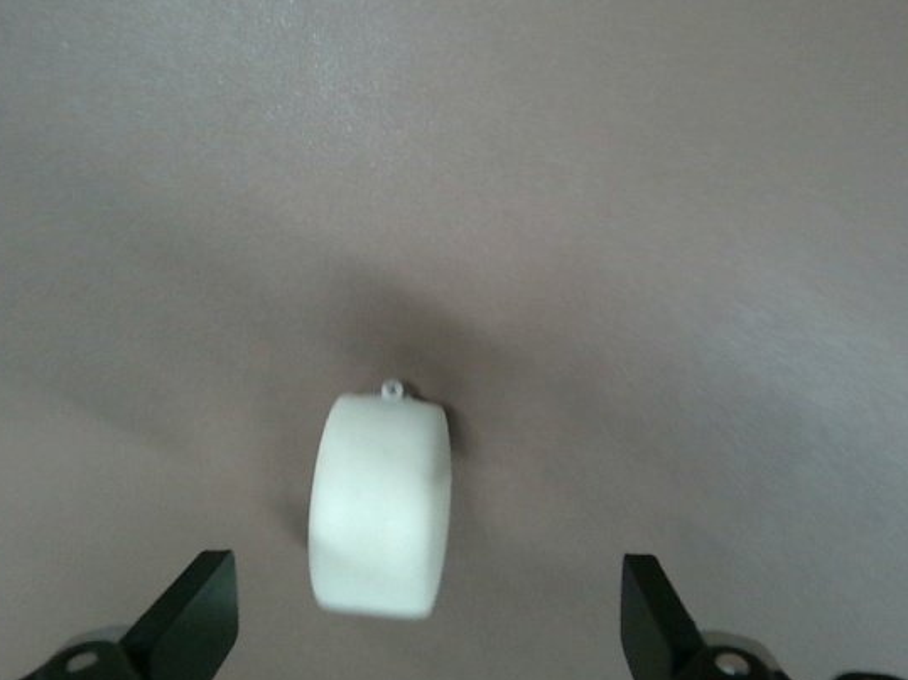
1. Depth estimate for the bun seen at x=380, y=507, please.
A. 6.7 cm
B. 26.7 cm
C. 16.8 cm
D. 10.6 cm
C
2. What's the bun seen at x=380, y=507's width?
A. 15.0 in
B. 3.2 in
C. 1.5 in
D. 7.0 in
C
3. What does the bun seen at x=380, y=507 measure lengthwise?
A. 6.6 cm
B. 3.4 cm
A
